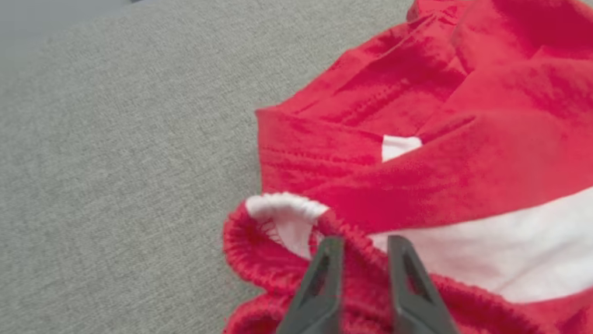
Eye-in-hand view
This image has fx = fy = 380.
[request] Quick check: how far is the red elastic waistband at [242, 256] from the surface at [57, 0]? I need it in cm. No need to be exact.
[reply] around 57 centimetres
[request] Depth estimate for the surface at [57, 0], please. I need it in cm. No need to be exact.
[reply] around 56 centimetres
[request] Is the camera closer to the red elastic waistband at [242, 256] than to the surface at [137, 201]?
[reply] yep
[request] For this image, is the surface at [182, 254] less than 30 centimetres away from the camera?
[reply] yep
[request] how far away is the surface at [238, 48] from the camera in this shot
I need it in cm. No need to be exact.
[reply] around 24 centimetres
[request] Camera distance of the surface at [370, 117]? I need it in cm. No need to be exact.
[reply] around 15 centimetres
